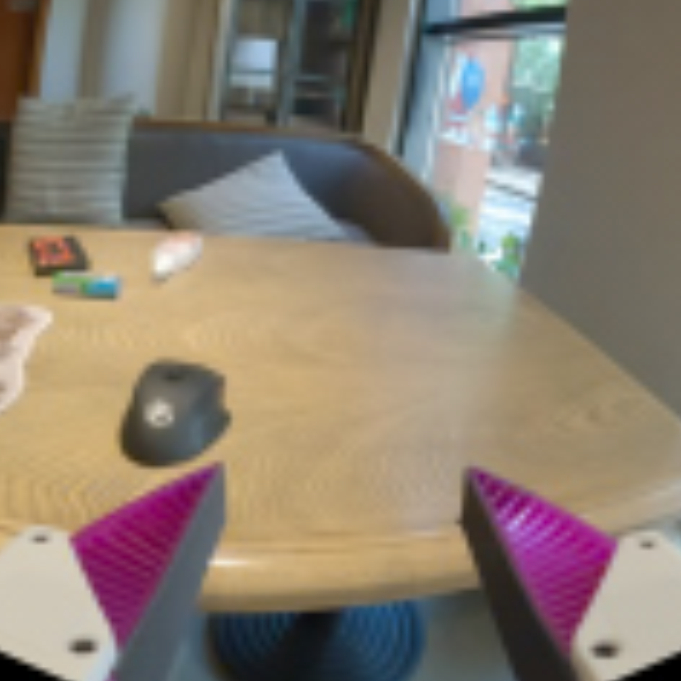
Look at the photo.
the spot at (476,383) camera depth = 0.51 m.
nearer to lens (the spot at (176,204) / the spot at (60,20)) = The spot at (176,204).
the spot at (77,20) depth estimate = 2.19 m.
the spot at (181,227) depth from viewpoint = 1.43 m.
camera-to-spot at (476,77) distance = 1.88 m.
